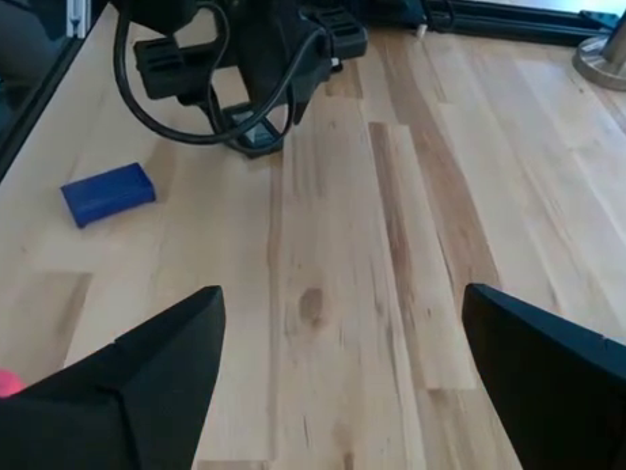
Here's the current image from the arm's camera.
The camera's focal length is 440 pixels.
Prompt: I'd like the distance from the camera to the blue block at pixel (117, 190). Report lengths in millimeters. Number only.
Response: 341

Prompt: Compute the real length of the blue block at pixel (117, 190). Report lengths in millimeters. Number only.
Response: 61

